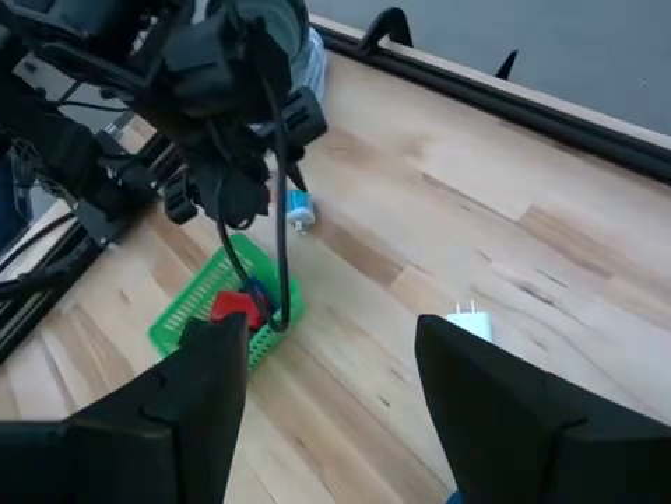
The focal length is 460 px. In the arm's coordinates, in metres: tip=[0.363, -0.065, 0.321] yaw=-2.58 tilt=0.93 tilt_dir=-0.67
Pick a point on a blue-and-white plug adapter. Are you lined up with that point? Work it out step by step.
Blue-and-white plug adapter: pixel (475, 317)
Where the gripper would land if lowered straight down: (470, 451)
Gap right in the picture ≈ 0.026 m
Gap up in the picture ≈ 0.104 m
Picture right, in the arm's axes = (cos(yaw), sin(yaw)) = (cos(-2.58), sin(-2.58)) = (-0.846, -0.533)
Picture up, in the arm's axes = (-sin(yaw), cos(yaw)) = (0.533, -0.846)
Move = gap right · picture right + gap up · picture up = 0.026 · (-0.846, -0.533) + 0.104 · (0.533, -0.846) = (0.033, -0.102) m
New position = tip + move = (0.363, -0.065) + (0.033, -0.102) = (0.396, -0.167) m
Distance to move = √(0.033² + (-0.102)²) = 0.107 m
Lined up (within 0.02 m)? 0.107 ≥ 0.02, so no
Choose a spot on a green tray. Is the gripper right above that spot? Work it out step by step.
Green tray: pixel (214, 279)
Where the gripper would land if lowered straight down: (470, 451)
Gap right in the picture ≈ -0.236 m
Gap up in the picture ≈ 0.184 m
Picture right, in the arm's axes = (cos(yaw), sin(yaw)) = (cos(-2.58), sin(-2.58)) = (-0.846, -0.533)
Picture up, in the arm's axes = (-sin(yaw), cos(yaw)) = (0.533, -0.846)
Move = gap right · picture right + gap up · picture up = -0.236 · (-0.846, -0.533) + 0.184 · (0.533, -0.846) = (0.298, -0.030) m
New position = tip + move = (0.363, -0.065) + (0.298, -0.030) = (0.661, -0.095) m
Distance to move = √(0.298² + (-0.030)²) = 0.300 m
Lined up (within 0.02 m)? 0.300 ≥ 0.02, so no
